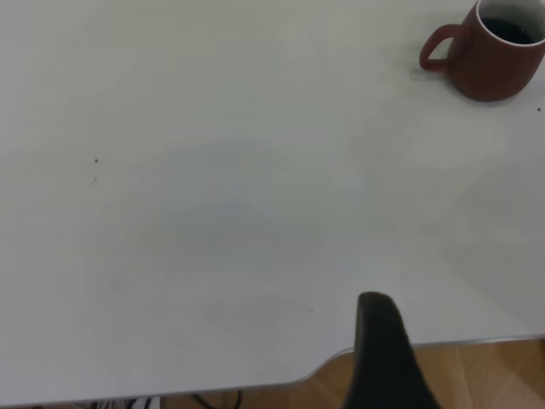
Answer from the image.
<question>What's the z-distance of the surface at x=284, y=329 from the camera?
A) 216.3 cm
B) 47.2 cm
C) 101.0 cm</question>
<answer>B</answer>
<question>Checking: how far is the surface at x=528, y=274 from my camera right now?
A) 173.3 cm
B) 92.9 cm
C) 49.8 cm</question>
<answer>C</answer>
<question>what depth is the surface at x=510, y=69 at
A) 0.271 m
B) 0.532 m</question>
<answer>B</answer>
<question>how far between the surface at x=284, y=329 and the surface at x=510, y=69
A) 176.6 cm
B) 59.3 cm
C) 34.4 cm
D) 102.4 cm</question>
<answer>C</answer>
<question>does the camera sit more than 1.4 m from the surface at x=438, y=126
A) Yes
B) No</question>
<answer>B</answer>
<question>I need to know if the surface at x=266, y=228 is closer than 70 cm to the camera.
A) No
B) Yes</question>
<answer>B</answer>
